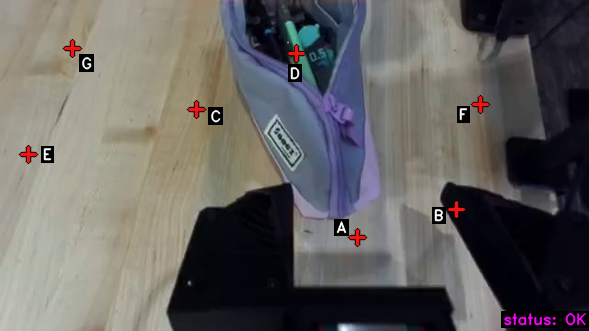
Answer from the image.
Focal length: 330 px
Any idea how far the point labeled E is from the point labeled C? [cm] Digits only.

14.8

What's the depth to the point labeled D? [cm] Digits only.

28.4

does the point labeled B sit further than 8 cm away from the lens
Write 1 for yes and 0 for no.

1

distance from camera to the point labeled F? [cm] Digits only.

32.4

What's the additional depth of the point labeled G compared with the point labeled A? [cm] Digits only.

5.3

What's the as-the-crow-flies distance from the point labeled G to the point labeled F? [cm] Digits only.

40.2

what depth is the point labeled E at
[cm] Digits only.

29.0

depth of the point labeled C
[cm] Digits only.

31.1

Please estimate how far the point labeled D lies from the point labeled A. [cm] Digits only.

16.2

